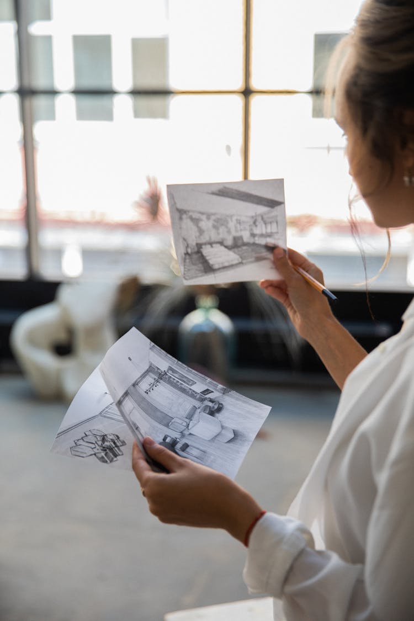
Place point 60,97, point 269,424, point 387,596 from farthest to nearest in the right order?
1. point 60,97
2. point 269,424
3. point 387,596

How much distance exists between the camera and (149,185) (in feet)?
10.3

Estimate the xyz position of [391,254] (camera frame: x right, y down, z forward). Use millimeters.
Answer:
(1023, -312, 3484)

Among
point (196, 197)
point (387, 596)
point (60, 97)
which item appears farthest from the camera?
point (60, 97)

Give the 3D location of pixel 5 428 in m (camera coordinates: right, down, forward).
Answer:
(-0.91, 0.54, 2.86)

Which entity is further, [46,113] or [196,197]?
[46,113]

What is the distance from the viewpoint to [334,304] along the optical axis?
3.34m

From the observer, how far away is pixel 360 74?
2.29ft

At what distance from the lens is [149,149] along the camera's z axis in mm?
3408

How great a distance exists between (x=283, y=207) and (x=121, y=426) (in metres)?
0.50

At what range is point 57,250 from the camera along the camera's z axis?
3.70 meters

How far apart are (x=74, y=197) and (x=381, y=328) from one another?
6.01ft

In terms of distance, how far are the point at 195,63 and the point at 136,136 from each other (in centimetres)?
49

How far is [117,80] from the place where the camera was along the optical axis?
3414 millimetres

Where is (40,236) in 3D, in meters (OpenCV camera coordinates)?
(-0.97, -0.43, 3.66)

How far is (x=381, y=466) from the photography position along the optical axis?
656 millimetres

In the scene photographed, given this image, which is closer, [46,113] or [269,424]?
[269,424]

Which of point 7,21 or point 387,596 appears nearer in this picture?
point 387,596

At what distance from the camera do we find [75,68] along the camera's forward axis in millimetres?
3439

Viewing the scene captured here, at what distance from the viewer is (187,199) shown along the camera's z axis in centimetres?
111

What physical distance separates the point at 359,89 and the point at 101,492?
6.46 ft

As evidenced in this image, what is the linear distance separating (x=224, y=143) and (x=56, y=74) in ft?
3.34

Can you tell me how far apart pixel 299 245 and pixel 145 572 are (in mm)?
2055
